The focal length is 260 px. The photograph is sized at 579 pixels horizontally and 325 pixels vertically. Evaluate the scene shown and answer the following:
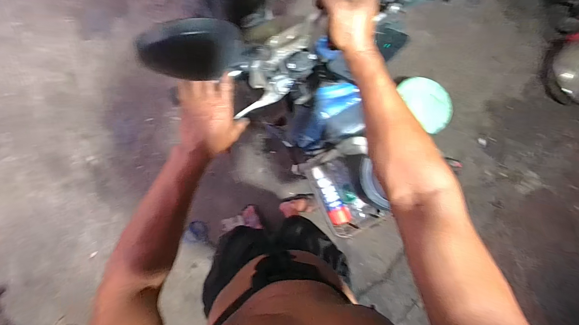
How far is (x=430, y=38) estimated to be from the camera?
1564mm

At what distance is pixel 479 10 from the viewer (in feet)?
4.861

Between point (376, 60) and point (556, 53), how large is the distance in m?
1.640

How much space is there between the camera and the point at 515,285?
4.597 ft

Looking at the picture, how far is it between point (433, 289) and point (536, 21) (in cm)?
184.2

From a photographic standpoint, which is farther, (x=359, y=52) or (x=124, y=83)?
(x=124, y=83)

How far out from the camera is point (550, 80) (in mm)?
1387

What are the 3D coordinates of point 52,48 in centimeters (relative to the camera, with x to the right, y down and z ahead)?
(-127.8, -61.9, 139.0)

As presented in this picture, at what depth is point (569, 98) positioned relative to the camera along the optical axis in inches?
54.19

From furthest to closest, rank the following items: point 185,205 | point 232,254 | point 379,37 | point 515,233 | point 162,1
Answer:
point 162,1 > point 515,233 > point 232,254 > point 379,37 > point 185,205

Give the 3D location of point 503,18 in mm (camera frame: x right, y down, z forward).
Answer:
(1201, -808, 1441)

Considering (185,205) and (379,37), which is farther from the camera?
(379,37)

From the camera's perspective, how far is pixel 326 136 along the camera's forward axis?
2.245ft

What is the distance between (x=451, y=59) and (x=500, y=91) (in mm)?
329

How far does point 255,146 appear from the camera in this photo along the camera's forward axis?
1.447m

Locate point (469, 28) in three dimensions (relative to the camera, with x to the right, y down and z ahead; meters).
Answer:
(1.051, -0.783, 1.500)

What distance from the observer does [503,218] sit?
1354 millimetres

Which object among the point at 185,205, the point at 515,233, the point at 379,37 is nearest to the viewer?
the point at 185,205

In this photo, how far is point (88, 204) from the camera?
136.0 centimetres

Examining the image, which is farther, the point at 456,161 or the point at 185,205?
the point at 456,161

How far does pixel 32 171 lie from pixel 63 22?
2.694ft

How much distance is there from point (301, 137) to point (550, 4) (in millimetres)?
1759

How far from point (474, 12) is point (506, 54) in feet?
0.988
